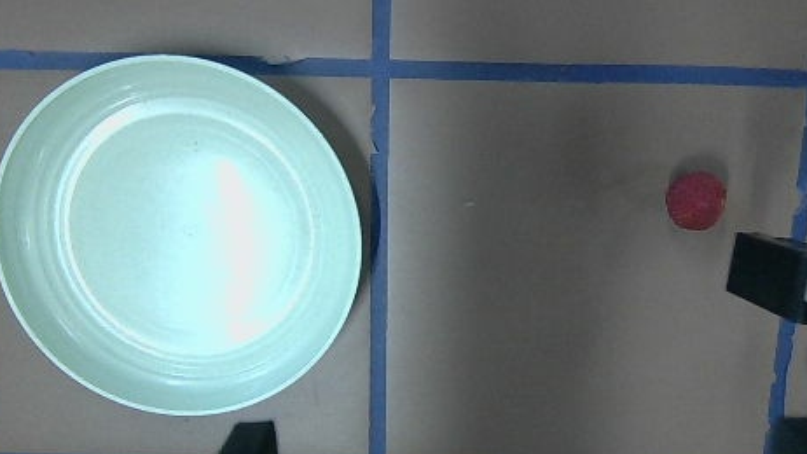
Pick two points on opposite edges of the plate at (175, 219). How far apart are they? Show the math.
Real size ≈ 19.2 cm
Edge pixels: (176, 56), (176, 412)
Size in pixels = 412 − 56 = 356 px
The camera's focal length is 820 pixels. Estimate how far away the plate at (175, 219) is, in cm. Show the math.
Depth = focal length × real size ÷ size in pixels = 820 × 19.2 ÷ 356 = 44.2 cm
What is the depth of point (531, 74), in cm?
43.7
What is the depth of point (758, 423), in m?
0.49
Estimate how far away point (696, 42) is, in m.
0.43
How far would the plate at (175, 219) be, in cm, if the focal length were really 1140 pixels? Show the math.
Depth = focal length × real size ÷ size in pixels = 1140 × 19.2 ÷ 356 = 61.5 cm
